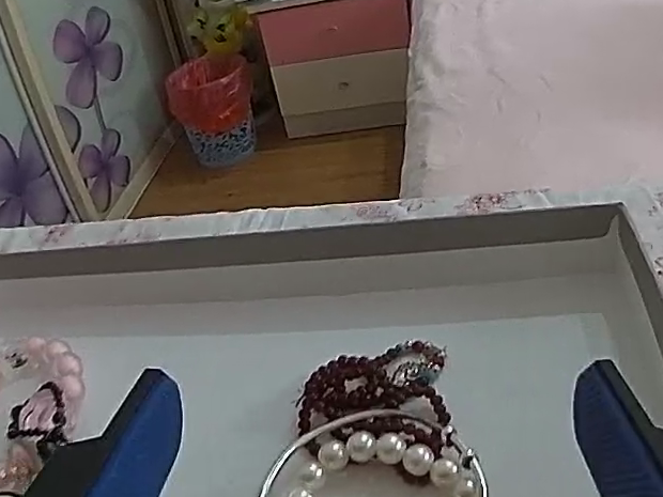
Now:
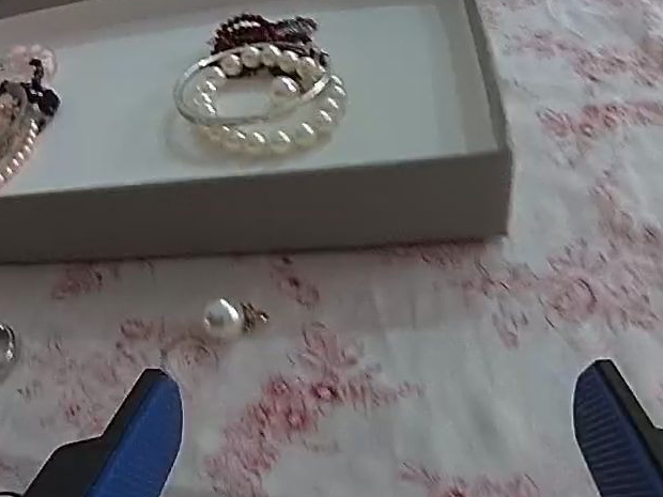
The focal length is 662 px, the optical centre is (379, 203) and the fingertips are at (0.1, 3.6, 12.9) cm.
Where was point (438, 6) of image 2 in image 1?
[608, 316]
